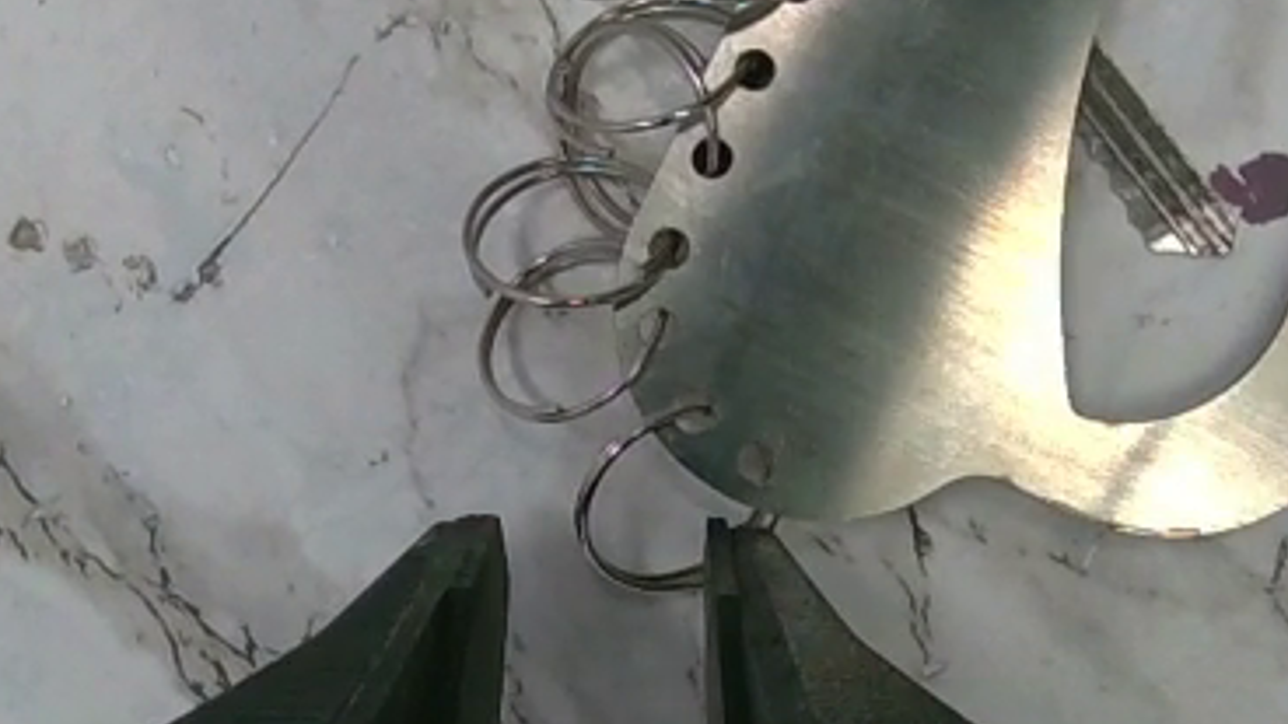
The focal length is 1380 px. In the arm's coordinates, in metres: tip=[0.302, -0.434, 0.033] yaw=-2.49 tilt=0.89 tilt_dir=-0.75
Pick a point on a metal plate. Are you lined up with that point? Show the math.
Metal plate: pixel (859, 302)
Going straight down, the gripper lands at: (625, 550)
Error right in the picture ≈ 0.027 m
Error up in the picture ≈ 0.027 m
Picture right, in the arm's axes = (cos(yaw), sin(yaw)) = (cos(-2.49), sin(-2.49)) = (-0.795, -0.606)
Picture up, in the arm's axes = (-sin(yaw), cos(yaw)) = (0.606, -0.795)
Move = error right × picture right + error up × picture up = 0.027 × (-0.795, -0.606) + 0.027 × (0.606, -0.795) = (-0.005, -0.038) m
Target = tip + move = (0.302, -0.434) + (-0.005, -0.038) = (0.297, -0.472) m
Length of the move = √((-0.005)² + (-0.038)²) = 0.038 m
Lined up (within 0.02 m)? 0.038 ≥ 0.02, so no
